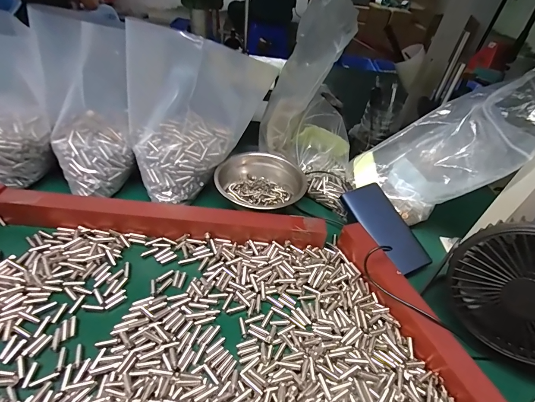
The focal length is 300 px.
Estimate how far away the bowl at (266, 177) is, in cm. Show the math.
Edge pixels: (214, 174), (307, 188)
Physical size ≈ 14.5 cm
Size in pixels = √((307 - 214)² + (188 - 174)²) = 94 px
Distance = focal length · physical size / size in pixels = 300 · 14.5 / 94 = 46.3 cm
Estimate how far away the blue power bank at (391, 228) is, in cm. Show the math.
Edge pixels: (355, 188), (414, 270)
Physical size ≈ 13.4 cm
Size in pixels = √((414 - 355)² + (270 - 188)²) = 101 px
Distance = focal length · physical size / size in pixels = 300 · 13.4 / 101 = 39.8 cm
